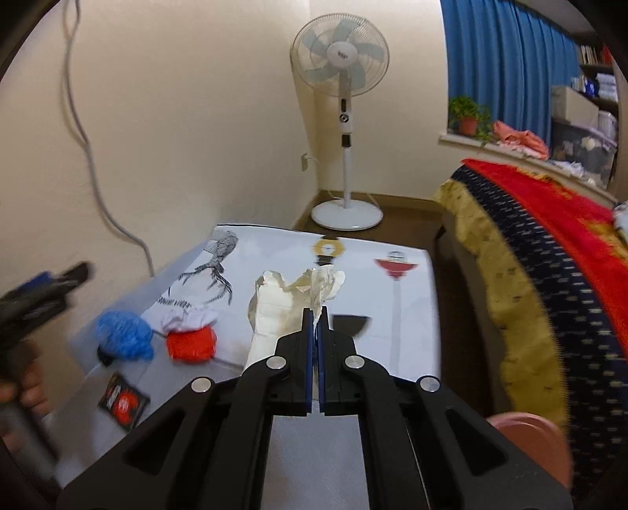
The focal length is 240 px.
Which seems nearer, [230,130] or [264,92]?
[230,130]

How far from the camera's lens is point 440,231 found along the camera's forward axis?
1.070 metres

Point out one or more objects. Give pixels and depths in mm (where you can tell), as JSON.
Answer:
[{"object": "printed white sheet", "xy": [373, 290], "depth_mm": 379}, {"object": "crumpled cream paper bag", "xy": [275, 310], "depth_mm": 180}, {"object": "standing fan", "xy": [345, 118], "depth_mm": 1038}, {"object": "starred blanket", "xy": [550, 275]}]

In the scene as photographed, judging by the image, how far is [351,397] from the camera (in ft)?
0.221

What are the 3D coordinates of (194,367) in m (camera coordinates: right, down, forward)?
(-0.162, 0.150, 0.276)

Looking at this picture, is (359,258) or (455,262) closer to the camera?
(359,258)

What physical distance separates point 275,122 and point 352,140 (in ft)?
2.059

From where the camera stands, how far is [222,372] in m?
0.273

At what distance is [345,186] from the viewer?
1.263m

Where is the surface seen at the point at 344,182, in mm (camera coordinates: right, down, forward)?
(166, -404, 1248)

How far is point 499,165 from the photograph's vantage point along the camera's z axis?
0.681 m

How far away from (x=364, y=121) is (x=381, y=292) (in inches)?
46.65

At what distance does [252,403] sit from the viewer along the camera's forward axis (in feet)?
0.196

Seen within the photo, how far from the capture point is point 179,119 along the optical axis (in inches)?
14.79

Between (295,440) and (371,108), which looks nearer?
(295,440)

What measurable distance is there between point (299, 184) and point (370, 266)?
33.25 inches

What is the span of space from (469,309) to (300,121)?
1.124 m

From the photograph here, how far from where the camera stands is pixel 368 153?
1.306 metres
